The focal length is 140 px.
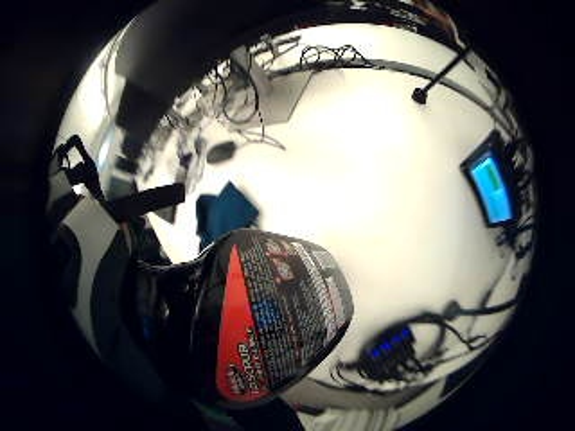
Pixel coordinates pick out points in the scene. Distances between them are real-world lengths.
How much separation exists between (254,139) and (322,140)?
0.583 feet

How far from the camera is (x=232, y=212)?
10.90 inches

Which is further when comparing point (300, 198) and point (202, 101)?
point (202, 101)

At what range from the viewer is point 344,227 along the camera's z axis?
204 mm

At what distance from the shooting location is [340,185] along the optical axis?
0.216 m

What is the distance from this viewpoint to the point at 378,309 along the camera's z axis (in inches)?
6.05

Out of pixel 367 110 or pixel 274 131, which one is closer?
pixel 367 110

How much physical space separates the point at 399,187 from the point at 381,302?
182 mm

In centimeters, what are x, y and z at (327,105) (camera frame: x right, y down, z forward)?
(8.1, -23.0, 25.1)

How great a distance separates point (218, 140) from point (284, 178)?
309 mm

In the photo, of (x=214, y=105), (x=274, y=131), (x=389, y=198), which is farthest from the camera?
(x=214, y=105)

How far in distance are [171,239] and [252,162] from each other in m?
0.519

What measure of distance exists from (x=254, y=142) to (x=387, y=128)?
0.297m

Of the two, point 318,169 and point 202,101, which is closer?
point 318,169

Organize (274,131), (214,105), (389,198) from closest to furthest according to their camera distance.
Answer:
(389,198), (274,131), (214,105)

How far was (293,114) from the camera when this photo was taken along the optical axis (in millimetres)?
282

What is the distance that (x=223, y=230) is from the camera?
0.276 meters

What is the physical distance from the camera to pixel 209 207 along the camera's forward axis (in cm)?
32.2

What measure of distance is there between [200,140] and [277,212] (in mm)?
471

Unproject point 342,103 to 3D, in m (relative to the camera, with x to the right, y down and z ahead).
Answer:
(0.110, -0.229, 0.238)

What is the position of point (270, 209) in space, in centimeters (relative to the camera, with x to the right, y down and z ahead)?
(-4.2, 0.3, 26.3)

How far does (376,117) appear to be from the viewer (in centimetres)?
20.4

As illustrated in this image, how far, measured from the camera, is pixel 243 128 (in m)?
0.340
